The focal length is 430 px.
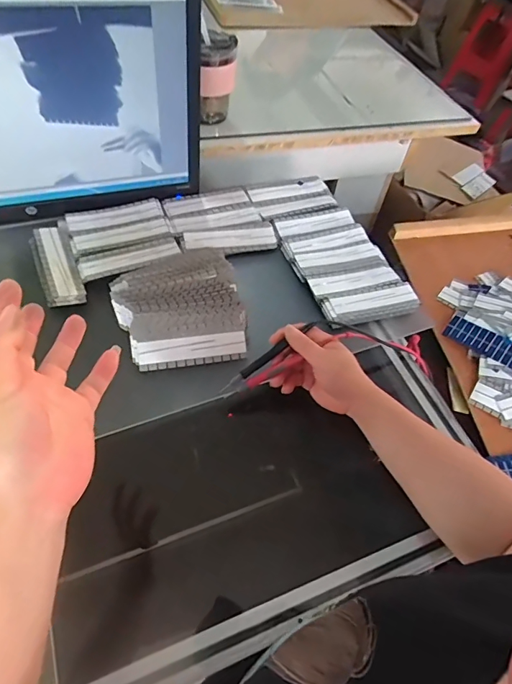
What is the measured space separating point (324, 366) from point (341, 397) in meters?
0.038

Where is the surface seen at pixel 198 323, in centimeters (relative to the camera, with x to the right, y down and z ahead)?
(-6.8, -2.1, 50.4)

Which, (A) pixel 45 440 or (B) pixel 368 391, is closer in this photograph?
(A) pixel 45 440

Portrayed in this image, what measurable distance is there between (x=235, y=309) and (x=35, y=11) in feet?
1.174

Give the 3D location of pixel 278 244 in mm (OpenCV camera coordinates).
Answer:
(33, -143, 636)

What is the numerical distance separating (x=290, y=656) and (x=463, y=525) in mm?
240

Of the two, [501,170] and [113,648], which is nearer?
[113,648]

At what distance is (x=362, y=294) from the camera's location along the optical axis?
58.8 cm

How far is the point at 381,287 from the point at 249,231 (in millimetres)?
206

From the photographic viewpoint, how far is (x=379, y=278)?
0.608 m

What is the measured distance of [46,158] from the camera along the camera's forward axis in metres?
0.557

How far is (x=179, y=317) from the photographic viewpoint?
19.82 inches

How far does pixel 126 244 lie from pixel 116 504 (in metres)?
0.354

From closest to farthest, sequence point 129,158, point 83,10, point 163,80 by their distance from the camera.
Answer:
point 83,10 → point 163,80 → point 129,158

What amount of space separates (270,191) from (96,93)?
0.970 feet

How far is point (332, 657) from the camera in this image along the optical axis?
230 mm

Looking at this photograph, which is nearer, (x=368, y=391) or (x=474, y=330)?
(x=368, y=391)

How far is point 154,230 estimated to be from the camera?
614mm

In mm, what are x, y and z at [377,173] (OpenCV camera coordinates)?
(274, -380, 977)

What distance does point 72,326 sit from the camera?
0.981 feet

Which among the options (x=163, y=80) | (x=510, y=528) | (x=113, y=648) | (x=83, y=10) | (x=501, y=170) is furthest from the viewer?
(x=501, y=170)

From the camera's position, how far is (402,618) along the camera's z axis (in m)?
0.235

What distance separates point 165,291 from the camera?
520mm
